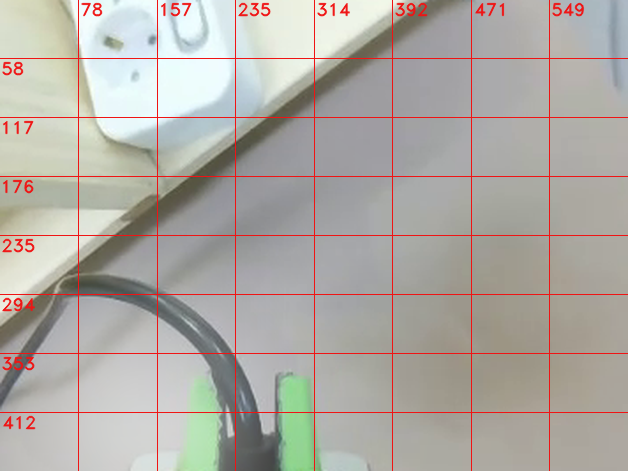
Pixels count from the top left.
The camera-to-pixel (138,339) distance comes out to 0.37 meters.
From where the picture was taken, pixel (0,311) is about 0.32 meters away.
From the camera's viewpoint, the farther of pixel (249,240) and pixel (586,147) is pixel (249,240).
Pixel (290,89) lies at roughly 0.29 meters from the camera.
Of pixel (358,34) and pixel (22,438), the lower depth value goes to pixel (358,34).
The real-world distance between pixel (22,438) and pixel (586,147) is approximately 0.40 meters.
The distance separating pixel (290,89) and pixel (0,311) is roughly 0.19 meters.
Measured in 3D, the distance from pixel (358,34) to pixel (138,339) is 0.22 meters.
